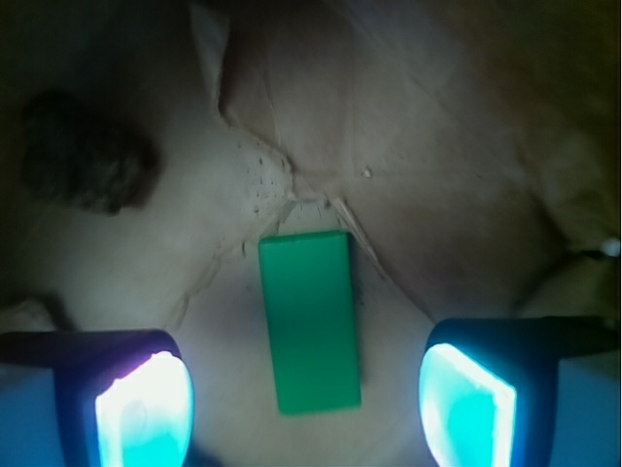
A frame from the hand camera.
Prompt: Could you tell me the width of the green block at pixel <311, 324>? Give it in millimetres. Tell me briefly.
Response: The width across the green block at pixel <311, 324> works out to 29 mm.

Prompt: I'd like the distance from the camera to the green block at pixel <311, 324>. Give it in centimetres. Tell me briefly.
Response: Looking through the camera, the green block at pixel <311, 324> is about 10.5 cm away.

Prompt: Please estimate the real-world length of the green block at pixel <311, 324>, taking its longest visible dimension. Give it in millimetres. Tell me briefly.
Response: The overall length of the green block at pixel <311, 324> works out to 60 mm.

